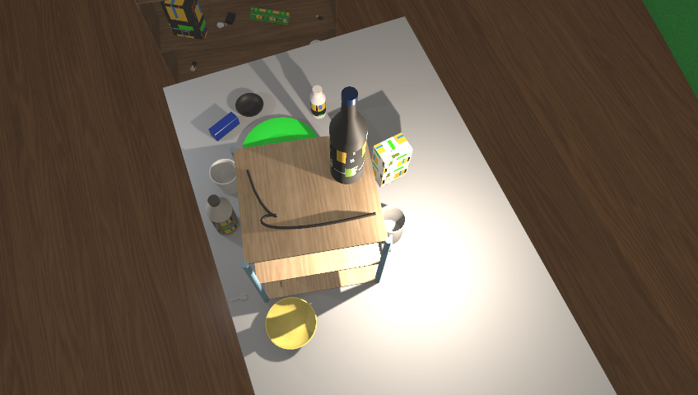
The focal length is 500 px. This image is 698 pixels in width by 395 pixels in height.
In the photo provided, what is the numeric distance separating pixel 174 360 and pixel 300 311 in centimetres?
111.6

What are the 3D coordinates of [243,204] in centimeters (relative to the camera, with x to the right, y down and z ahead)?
(-23.7, 1.6, 113.2)

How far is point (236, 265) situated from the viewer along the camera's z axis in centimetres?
144.7

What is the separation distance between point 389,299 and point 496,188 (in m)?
0.490

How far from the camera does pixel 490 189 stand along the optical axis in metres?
1.560

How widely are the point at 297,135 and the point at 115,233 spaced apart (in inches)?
52.21

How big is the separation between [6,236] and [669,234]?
3237 millimetres

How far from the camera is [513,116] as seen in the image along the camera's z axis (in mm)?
2760

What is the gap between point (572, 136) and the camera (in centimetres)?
271.8

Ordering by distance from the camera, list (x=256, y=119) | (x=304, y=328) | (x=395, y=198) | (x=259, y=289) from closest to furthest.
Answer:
1. (x=259, y=289)
2. (x=304, y=328)
3. (x=395, y=198)
4. (x=256, y=119)

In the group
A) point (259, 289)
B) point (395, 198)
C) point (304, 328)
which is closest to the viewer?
point (259, 289)

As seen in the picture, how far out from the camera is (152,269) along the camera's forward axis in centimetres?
237.6

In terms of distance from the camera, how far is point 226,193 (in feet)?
5.011

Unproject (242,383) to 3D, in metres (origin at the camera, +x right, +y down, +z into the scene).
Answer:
(-0.461, 0.807, 2.184)

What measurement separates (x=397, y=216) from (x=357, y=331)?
0.343m

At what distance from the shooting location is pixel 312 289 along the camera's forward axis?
55.85 inches

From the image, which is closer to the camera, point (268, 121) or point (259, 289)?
point (259, 289)

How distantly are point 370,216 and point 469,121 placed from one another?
1.784 metres

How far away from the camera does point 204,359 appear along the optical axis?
222.1 cm

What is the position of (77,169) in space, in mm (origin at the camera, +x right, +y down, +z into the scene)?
(-1384, -141, 2574)

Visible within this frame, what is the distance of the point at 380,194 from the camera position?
5.070 feet
